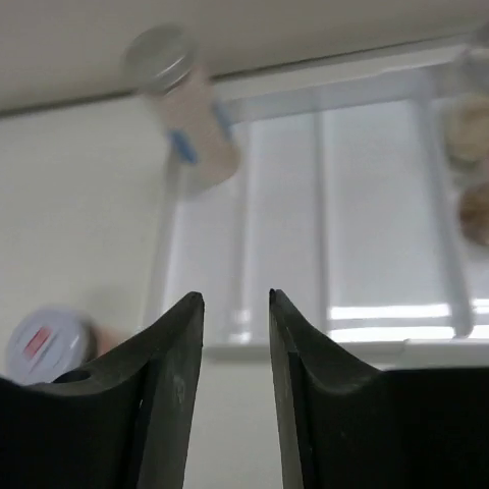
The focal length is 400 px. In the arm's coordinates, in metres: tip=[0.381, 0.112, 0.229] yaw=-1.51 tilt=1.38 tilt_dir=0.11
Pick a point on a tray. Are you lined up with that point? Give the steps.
Tray: pixel (335, 214)
Going straight down, the gripper lands at: (306, 388)
Offset right in the image ≈ 0.039 m
Offset up in the image ≈ 0.153 m
Image right, in the arm's axes = (cos(yaw), sin(yaw)) = (cos(-1.51), sin(-1.51)) = (0.061, -0.998)
Image up, in the arm's axes = (-sin(yaw), cos(yaw)) = (0.998, 0.061)
Move = offset right × image right + offset up × image up = 0.039 × (0.061, -0.998) + 0.153 × (0.998, 0.061) = (0.155, -0.030) m
New position = tip + move = (0.381, 0.112) + (0.155, -0.030) = (0.536, 0.082) m
Length of the move = √(0.155² + (-0.030)²) = 0.158 m
Lined up (within 0.02 m)? 0.158 ≥ 0.02, so no
